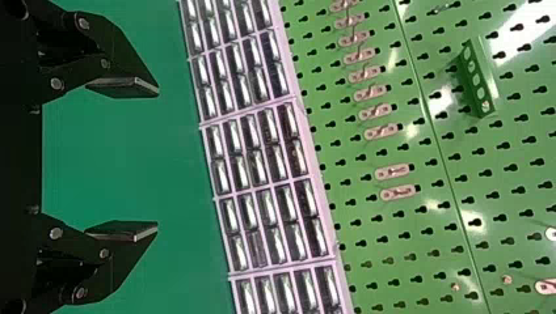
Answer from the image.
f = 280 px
Question: The surface at (358, 162) vs the surface at (96, 162): is the first one farther from the camera?
Answer: yes

Question: The surface at (262, 29) vs the surface at (57, 175): is the first one farther from the camera?
Answer: yes

Question: The surface at (169, 247) vs the surface at (519, 189): is the first one farther from the camera?
Answer: no

